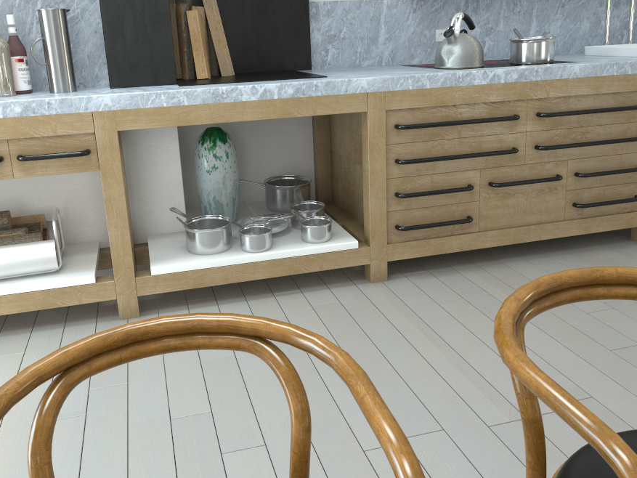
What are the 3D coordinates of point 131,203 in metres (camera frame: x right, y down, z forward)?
(-0.92, -0.18, 3.16)

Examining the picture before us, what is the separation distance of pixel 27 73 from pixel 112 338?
6.97 ft

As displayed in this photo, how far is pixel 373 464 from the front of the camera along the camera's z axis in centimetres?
182

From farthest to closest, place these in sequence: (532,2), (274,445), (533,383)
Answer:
1. (532,2)
2. (274,445)
3. (533,383)

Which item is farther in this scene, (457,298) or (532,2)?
(532,2)

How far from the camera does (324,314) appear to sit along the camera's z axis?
2.77 meters

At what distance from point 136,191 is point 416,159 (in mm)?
1366

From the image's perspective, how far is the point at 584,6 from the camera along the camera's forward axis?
4004mm

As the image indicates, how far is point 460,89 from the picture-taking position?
2926mm

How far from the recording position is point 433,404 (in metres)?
2.09

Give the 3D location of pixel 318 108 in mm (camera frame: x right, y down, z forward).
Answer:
(0, -565, 2769)

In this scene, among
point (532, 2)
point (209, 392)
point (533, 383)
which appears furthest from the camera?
point (532, 2)

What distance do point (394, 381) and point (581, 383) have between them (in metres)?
0.62

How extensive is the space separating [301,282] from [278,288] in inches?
4.9

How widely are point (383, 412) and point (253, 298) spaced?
2.19 meters

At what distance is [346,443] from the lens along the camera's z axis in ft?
6.28

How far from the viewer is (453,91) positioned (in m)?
2.92

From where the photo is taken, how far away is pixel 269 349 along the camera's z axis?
3.36ft

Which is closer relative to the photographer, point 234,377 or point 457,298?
point 234,377

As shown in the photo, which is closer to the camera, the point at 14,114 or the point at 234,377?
the point at 234,377

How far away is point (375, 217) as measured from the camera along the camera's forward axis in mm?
2993

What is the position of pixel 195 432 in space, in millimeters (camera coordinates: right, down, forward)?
(-378, 591, 1991)

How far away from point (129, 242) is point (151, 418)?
882 millimetres
